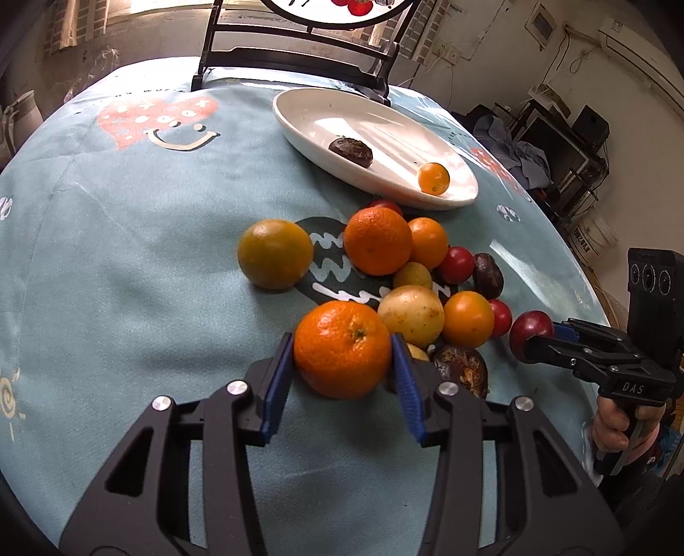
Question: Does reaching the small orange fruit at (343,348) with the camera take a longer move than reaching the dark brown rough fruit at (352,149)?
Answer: No.

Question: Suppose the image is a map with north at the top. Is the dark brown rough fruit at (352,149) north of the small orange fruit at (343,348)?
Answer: Yes.

